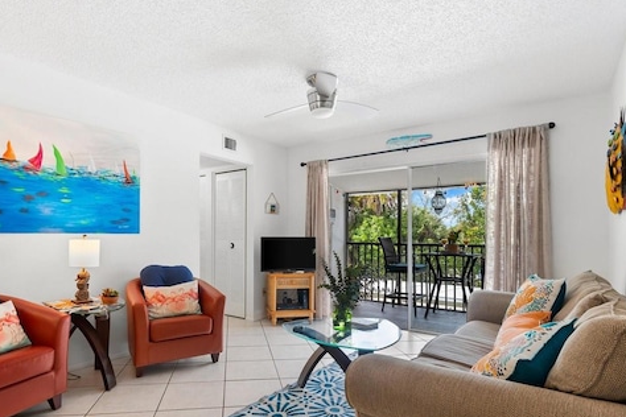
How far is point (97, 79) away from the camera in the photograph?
3.11 m

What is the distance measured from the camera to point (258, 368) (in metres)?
3.10

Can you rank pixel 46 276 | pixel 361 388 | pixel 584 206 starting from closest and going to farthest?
pixel 361 388 → pixel 46 276 → pixel 584 206

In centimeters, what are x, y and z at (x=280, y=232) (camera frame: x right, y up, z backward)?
(-49, -37, -543)

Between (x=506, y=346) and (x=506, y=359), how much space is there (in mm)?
168

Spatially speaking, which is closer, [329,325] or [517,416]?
[517,416]

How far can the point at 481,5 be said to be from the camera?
223 centimetres

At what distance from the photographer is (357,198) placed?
556cm

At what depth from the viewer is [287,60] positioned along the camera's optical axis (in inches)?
110

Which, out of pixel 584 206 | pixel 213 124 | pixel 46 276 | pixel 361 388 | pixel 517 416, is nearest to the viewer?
pixel 517 416

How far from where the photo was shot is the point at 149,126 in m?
3.63

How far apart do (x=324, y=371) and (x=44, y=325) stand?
2091 millimetres

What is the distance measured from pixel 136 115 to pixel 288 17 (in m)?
1.99

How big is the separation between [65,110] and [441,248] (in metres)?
4.44

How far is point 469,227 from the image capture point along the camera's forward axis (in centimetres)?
472

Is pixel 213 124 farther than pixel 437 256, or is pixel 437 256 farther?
pixel 437 256

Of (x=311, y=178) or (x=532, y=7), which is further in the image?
(x=311, y=178)

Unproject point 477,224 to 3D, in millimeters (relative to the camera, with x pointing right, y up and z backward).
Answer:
(1954, -216, -4641)

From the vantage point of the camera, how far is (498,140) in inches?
155

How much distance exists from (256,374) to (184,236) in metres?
1.69

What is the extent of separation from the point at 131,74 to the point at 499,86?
3106 mm

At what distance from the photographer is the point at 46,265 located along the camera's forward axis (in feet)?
9.18

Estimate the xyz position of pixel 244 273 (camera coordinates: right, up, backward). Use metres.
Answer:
(-0.93, -0.90, -4.95)
